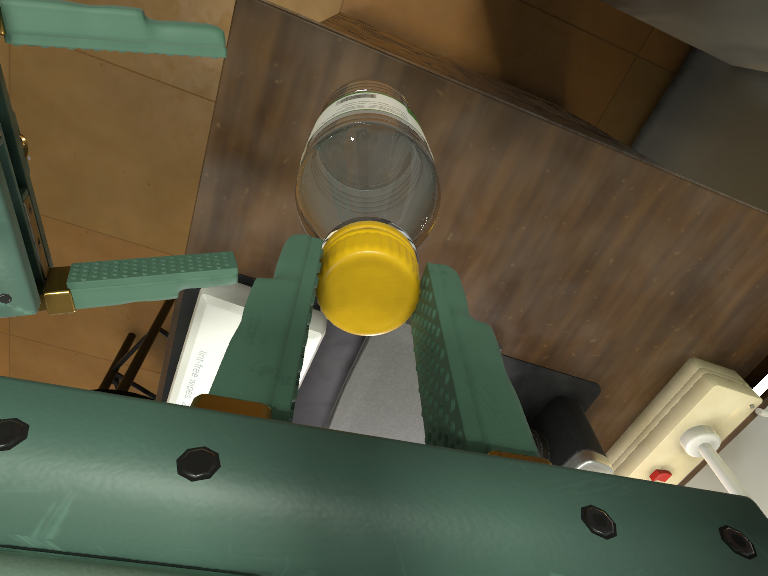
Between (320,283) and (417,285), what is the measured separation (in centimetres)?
2.8

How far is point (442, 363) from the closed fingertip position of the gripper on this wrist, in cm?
4.8

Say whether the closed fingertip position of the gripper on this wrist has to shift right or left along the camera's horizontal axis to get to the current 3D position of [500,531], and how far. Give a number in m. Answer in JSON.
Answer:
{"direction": "right", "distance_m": 0.019}

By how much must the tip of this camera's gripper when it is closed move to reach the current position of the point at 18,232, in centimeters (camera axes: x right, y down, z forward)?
(-14.1, -1.9, 4.4)

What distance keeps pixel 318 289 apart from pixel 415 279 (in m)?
0.028

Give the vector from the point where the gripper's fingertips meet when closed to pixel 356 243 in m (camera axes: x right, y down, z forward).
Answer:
(-0.003, -0.009, -0.014)

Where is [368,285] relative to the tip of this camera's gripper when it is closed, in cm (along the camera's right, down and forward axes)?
(0.0, 0.2, -1.1)

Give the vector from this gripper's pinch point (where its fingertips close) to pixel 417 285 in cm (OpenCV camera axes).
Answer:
(1.5, 0.2, -1.0)

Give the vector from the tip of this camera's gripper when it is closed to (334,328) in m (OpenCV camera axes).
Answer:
(-0.040, 0.039, 0.289)

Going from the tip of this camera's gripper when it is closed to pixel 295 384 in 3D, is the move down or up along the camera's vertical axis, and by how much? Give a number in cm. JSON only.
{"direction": "down", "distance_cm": 2.1}

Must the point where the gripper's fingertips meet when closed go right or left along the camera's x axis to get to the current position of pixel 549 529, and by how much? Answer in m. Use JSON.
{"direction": "right", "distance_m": 0.025}

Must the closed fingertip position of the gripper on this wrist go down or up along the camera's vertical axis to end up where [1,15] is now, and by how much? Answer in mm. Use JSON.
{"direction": "up", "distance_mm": 89}

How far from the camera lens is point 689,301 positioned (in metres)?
0.437

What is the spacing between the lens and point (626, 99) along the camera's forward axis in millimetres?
1065

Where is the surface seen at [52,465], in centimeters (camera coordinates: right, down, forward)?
(-3.5, 1.9, 5.2)

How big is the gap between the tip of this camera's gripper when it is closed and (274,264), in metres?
0.271

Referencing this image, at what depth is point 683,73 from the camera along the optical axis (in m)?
1.020

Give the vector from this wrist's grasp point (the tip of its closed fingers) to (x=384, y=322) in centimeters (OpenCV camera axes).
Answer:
(0.5, 1.4, -0.4)

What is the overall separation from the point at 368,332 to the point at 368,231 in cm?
3.1

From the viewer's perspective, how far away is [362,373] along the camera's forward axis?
455 millimetres
